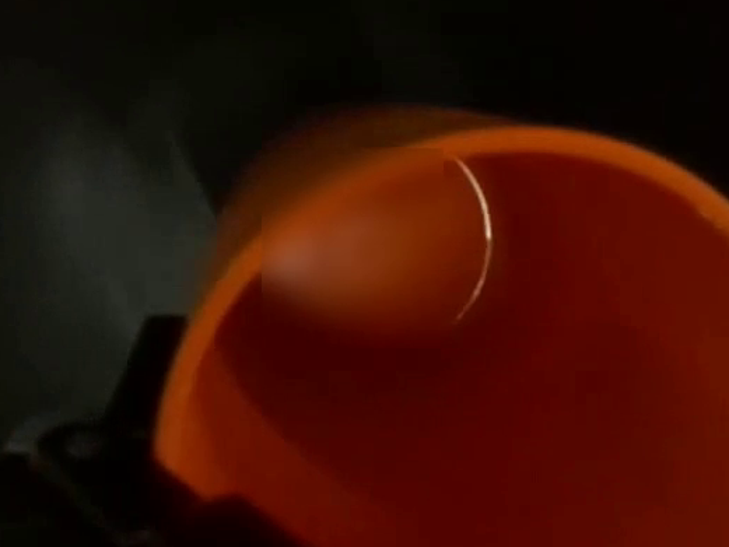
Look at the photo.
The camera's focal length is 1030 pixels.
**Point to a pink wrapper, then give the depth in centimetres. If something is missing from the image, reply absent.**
absent

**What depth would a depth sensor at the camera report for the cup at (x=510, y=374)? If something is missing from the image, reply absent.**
20.0cm

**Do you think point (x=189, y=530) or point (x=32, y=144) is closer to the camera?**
Point (x=189, y=530)

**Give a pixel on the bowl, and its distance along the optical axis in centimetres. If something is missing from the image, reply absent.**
(x=107, y=66), 19.7cm

